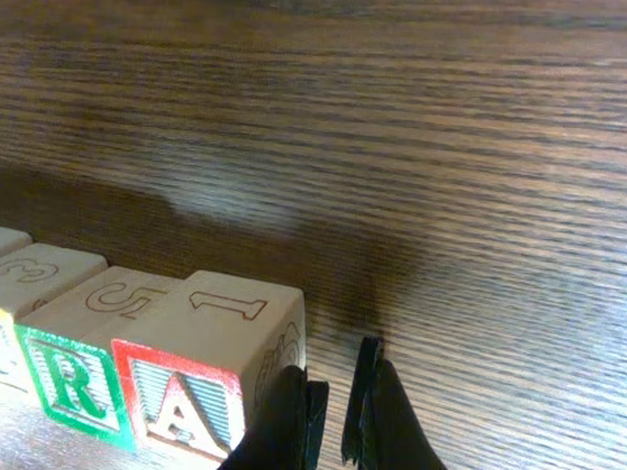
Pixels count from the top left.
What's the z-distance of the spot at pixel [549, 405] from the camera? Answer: about 8.8 centimetres
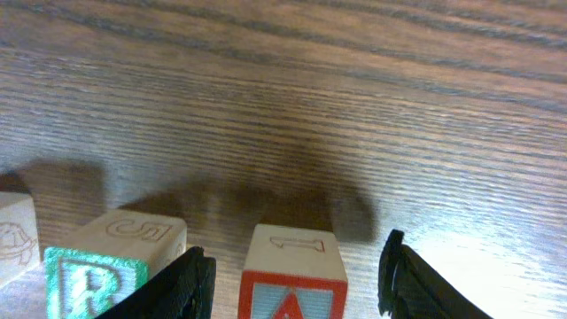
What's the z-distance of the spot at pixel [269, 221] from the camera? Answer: about 10.9 centimetres
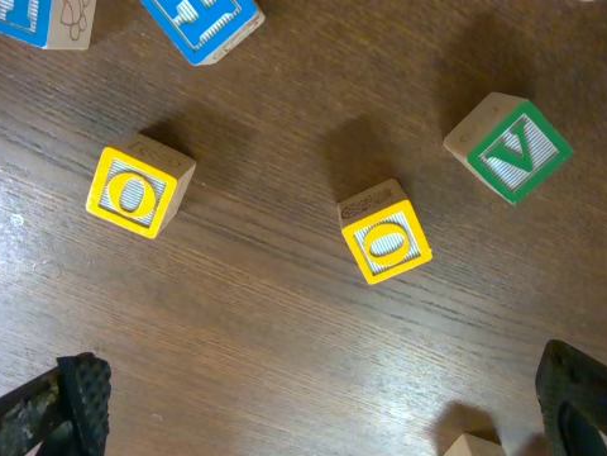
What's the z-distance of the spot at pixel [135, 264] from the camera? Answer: about 21.3 centimetres
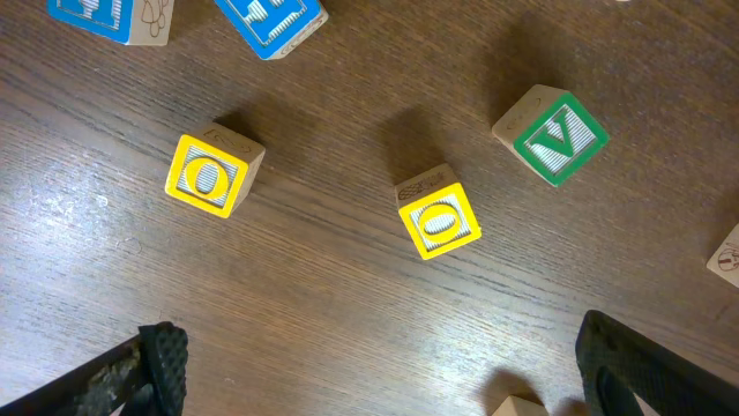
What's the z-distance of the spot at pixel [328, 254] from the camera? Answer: about 21.4 centimetres
